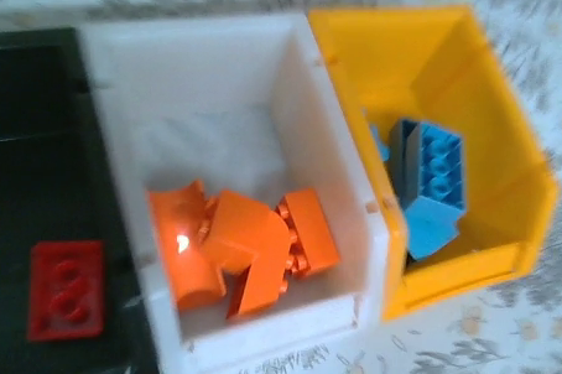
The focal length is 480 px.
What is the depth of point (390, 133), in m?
0.341
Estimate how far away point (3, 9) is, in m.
0.310
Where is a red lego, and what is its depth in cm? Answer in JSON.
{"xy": [68, 290], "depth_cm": 24.5}
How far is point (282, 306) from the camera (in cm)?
28.7
